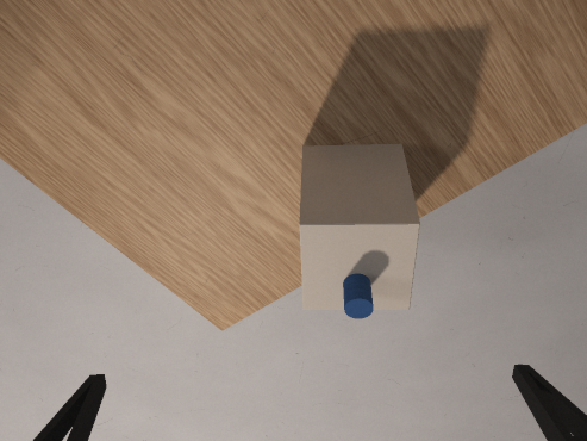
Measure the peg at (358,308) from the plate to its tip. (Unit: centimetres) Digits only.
1.9
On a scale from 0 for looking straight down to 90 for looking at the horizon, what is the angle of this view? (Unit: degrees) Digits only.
37
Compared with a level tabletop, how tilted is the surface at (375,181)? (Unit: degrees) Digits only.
90
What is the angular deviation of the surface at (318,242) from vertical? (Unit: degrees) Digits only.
90
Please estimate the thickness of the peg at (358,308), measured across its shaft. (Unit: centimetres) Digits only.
1.5
